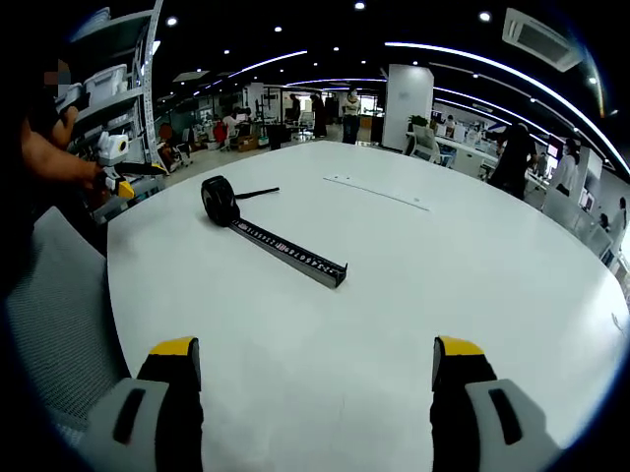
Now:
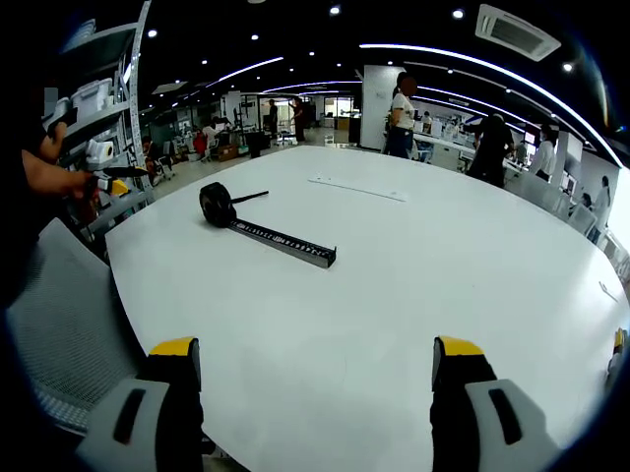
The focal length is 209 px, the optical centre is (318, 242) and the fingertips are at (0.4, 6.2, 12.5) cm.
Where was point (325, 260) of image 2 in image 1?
[333, 278]
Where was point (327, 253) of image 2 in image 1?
[336, 270]
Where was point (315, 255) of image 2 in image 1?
[322, 271]
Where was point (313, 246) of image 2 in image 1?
[320, 260]
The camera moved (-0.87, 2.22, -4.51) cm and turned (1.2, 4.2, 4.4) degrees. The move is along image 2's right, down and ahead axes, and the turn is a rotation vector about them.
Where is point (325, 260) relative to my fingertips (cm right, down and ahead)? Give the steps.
In image 1: (333, 278)
Lens distortion: small
Without the rotation = (333, 278) rotated by (-1.2, -4.2, -4.4) degrees = (321, 282)
Shift in y = 282 - 260 = 22 px
Pixels from centre = 282 - 242 = 40 px
Depth = (focal length * move down - pixels from centre * move ahead) / shift = (209 * 2.22 - 40 * (-4.51)) / 22 = (463.98 - (-180.4)) / 22 = 644.38 / 22 = 29.3 cm
Right of the camera = (x - centre x) * depth / focal length = (325 - 318) * 29.3 / 209 = 1.0 cm
Down from the camera = (y - centre y) * depth / focal length = (260 - 242) * 29.3 / 209 = 2.5 cm
Offset = (right, down, depth) - fingertips = (1.0, 2.5, 29.3) - (0.4, 6.2, 12.5) = (0.6, -3.7, 16.8) cm
Between the fingers? no
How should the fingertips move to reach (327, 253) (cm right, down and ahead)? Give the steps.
In image 1: (336, 270)
Lens distortion: small
Without the rotation = (336, 270) rotated by (-1.2, -4.2, -4.4) degrees = (323, 273)
Shift in y = 273 - 253 = 20 px
Pixels from centre = 273 - 242 = 31 px
Depth = (focal length * move down - pixels from centre * move ahead) / shift = (209 * 2.22 - 31 * (-4.51)) / 20 = (463.98 - (-139.81)) / 20 = 603.79 / 20 = 30.2 cm
Right of the camera = (x - centre x) * depth / focal length = (327 - 318) * 30.2 / 209 = 1.3 cm
Down from the camera = (y - centre y) * depth / focal length = (253 - 242) * 30.2 / 209 = 1.6 cm
Offset = (right, down, depth) - fingertips = (1.3, 1.6, 30.2) - (0.4, 6.2, 12.5) = (0.9, -4.6, 17.7) cm
Between the fingers? no
